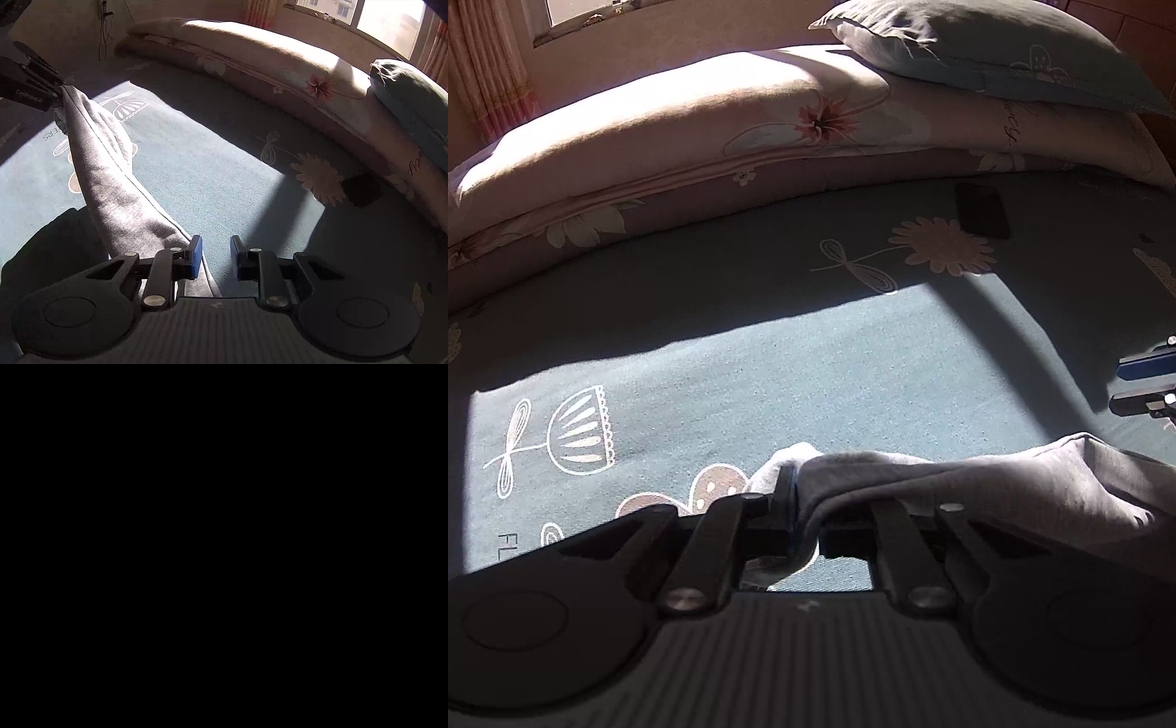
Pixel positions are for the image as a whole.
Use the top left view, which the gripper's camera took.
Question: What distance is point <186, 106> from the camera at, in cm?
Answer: 49.8

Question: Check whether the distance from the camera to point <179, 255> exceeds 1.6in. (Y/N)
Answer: Y

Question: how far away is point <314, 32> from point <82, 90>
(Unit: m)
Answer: 1.824

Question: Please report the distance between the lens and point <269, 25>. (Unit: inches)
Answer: 51.9

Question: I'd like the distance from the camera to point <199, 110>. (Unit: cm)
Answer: 48.9

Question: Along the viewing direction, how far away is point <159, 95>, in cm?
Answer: 52.0

